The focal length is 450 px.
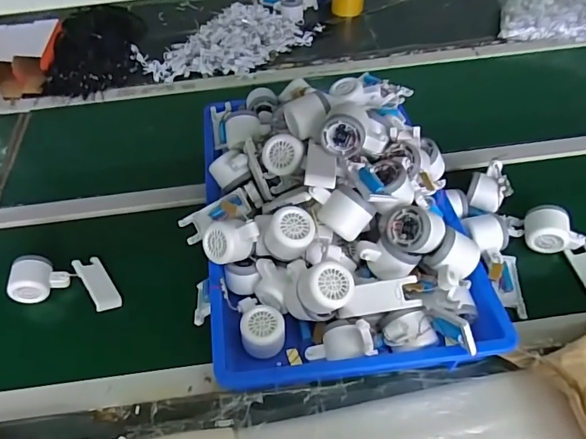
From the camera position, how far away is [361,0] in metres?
1.203

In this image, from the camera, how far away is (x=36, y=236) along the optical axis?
0.719 meters

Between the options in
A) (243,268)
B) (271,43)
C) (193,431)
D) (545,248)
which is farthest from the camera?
(271,43)

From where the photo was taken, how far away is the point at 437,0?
4.064ft

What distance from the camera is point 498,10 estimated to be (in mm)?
1188

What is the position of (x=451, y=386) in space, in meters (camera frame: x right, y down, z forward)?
(0.199, 0.212, 0.588)

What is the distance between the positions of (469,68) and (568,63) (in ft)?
0.776

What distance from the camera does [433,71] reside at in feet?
3.604

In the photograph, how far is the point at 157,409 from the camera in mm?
568

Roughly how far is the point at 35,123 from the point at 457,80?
3.190 feet

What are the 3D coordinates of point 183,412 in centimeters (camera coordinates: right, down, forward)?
(-14.0, 24.5, 56.6)

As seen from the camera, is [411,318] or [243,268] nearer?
[411,318]

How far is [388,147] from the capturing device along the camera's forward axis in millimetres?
651

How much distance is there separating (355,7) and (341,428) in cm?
105.0

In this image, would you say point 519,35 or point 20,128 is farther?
point 519,35

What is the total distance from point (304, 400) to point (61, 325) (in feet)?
1.355

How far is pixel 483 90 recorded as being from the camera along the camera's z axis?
114.7 centimetres

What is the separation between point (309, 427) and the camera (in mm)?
553

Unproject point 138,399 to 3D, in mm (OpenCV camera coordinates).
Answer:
(-202, 235, 576)

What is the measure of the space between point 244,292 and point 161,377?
0.160 meters

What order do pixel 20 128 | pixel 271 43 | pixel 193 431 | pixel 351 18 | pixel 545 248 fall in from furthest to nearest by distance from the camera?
pixel 351 18, pixel 271 43, pixel 20 128, pixel 545 248, pixel 193 431

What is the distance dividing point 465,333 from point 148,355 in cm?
51.5

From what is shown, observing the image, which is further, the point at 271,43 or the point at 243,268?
the point at 271,43
